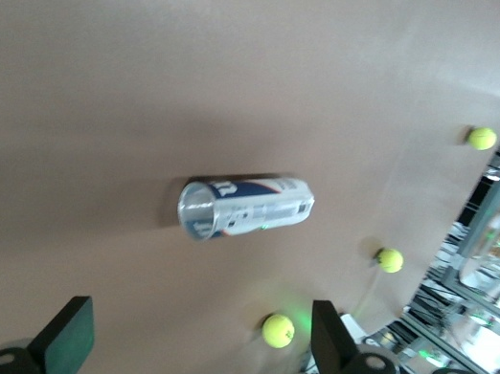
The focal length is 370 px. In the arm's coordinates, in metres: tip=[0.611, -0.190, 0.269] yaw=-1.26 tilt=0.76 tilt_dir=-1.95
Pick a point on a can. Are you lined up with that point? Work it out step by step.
Can: pixel (219, 209)
Spot straight below the gripper: (45, 131)
Offset right in the picture ≈ 0.157 m
Offset up in the picture ≈ -0.127 m
Picture right, in the arm's axes = (cos(yaw), sin(yaw)) = (cos(-1.26), sin(-1.26)) = (0.306, -0.952)
Picture up, in the arm's axes = (-sin(yaw), cos(yaw)) = (0.952, 0.306)
Move = offset right × picture right + offset up × picture up = 0.157 × (0.306, -0.952) + (-0.127) × (0.952, 0.306) = (-0.073, -0.188) m
Goal = tip + move = (0.611, -0.190) + (-0.073, -0.188) = (0.538, -0.378) m
Length of the move = √((-0.073)² + (-0.188)²) = 0.202 m
Lined up (within 0.02 m)? 0.202 ≥ 0.02, so no
